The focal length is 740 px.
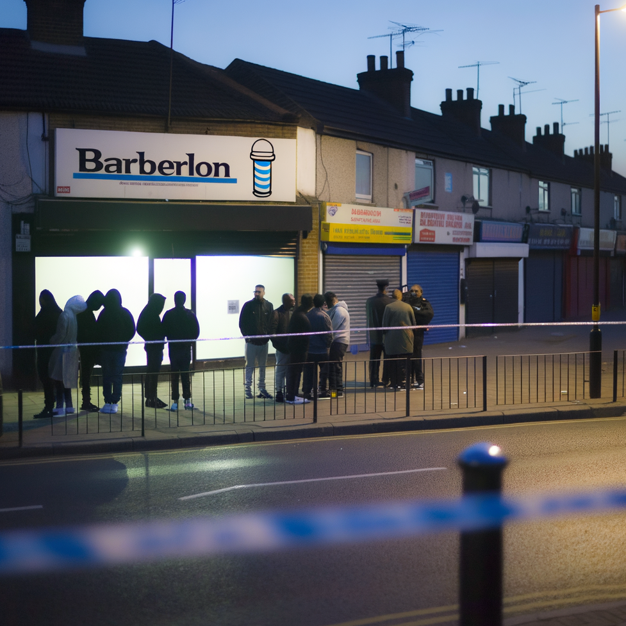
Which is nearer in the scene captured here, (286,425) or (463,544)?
(463,544)

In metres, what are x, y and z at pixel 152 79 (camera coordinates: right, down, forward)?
(-3.58, -5.19, 16.57)

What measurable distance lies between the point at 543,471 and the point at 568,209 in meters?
26.1

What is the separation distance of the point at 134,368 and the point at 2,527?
31.5 ft

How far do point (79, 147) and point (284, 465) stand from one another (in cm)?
913

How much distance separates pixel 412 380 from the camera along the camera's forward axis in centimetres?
1390

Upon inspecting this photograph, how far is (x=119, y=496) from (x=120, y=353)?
15.3 ft

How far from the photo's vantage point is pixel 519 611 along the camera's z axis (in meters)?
4.12

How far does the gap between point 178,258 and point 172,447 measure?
7.05 meters

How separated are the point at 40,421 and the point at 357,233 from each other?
34.0 ft

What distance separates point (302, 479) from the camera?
23.5 ft

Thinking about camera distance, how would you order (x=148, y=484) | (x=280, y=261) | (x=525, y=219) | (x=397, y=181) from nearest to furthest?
1. (x=148, y=484)
2. (x=280, y=261)
3. (x=397, y=181)
4. (x=525, y=219)

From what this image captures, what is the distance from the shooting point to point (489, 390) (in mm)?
13020

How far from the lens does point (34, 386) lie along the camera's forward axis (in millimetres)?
13958

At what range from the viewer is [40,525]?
226 inches

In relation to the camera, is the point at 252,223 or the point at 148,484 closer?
the point at 148,484

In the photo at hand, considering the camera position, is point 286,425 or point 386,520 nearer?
point 386,520

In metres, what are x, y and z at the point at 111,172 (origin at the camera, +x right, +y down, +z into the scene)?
(-3.97, -2.78, 14.72)

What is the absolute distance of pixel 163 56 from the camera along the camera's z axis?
1803 centimetres

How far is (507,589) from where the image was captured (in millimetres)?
4477

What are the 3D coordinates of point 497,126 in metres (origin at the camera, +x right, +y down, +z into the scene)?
(8.21, -8.30, 33.09)

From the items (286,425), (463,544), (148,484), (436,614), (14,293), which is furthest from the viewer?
(14,293)

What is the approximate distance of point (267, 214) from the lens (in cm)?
1603
